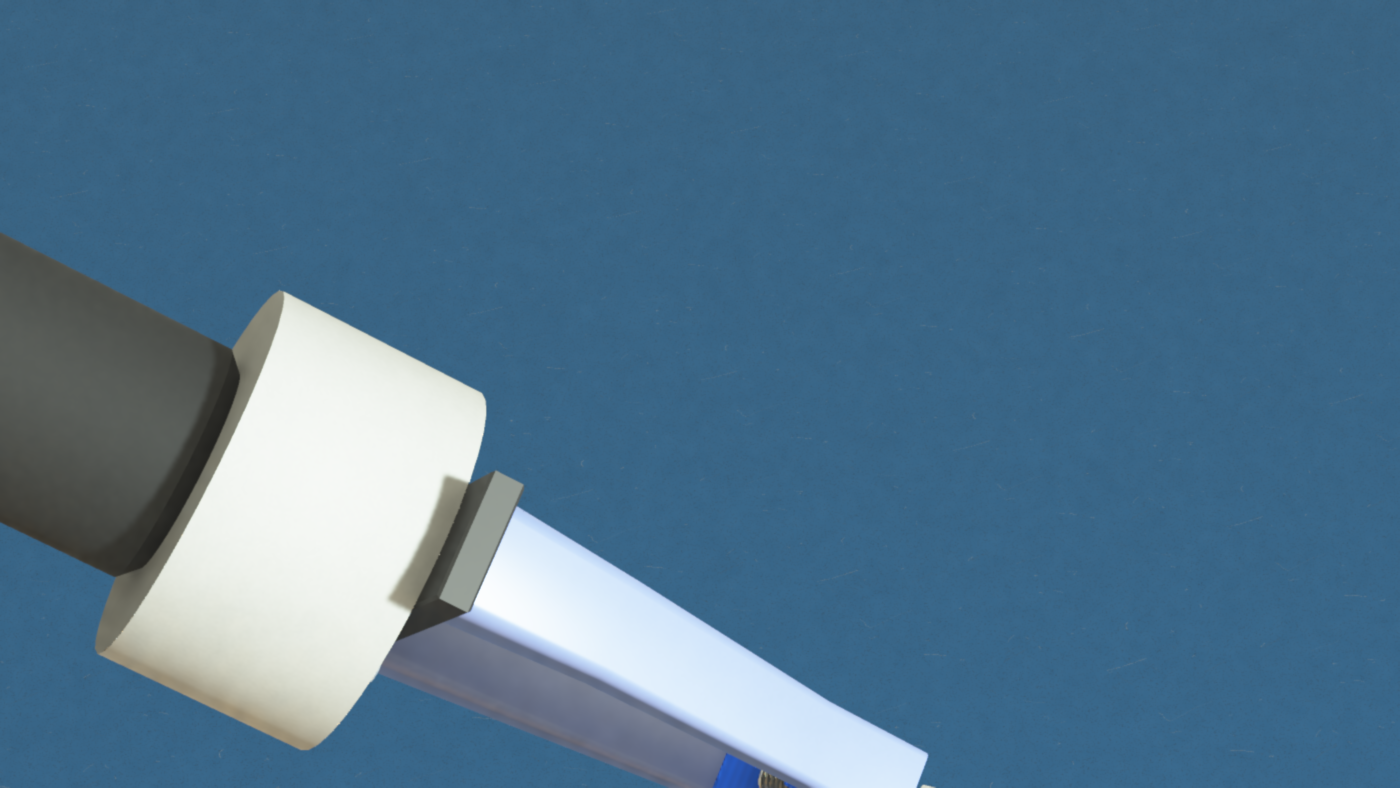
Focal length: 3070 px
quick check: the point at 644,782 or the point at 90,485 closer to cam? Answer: the point at 90,485
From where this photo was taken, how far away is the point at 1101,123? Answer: 11.1 feet
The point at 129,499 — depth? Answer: 1.6 feet
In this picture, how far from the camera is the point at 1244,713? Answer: 7.8 feet
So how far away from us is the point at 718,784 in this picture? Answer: 1.8 feet
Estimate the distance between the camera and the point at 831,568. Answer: 8.4 feet
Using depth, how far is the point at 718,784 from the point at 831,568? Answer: 6.6 feet
